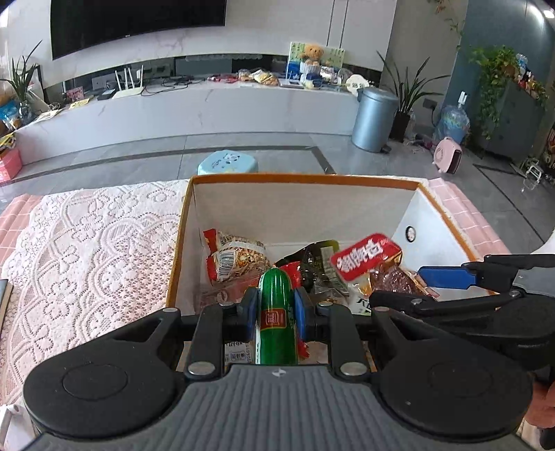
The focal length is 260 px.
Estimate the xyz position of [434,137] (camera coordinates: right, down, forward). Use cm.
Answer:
(142.4, -86.0, 194.1)

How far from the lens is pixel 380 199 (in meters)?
0.319

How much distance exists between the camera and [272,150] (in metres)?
1.403

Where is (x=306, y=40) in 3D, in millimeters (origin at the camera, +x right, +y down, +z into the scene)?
(179, -1254, 1356)

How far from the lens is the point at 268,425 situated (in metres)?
0.045

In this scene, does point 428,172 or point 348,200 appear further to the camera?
point 428,172

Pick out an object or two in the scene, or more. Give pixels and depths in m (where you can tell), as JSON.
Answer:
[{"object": "box", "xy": [302, 179], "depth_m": 0.282}, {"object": "tabletop", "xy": [461, 212], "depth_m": 0.477}, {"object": "lace cloth", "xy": [94, 250]}]

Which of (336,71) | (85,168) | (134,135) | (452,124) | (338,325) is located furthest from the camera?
(452,124)

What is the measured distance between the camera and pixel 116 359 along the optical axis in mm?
56

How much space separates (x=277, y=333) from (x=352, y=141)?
1682 mm

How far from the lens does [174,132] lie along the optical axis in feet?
4.633

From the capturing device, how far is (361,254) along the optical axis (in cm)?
21.0

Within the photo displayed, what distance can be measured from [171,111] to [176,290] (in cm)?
147.4

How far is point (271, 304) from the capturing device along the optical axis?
5.26 inches

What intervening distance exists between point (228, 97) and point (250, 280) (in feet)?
4.591

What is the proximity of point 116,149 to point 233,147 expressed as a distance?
2.475 feet

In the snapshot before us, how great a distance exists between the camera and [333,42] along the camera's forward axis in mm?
1384

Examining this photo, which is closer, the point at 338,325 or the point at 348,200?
the point at 338,325
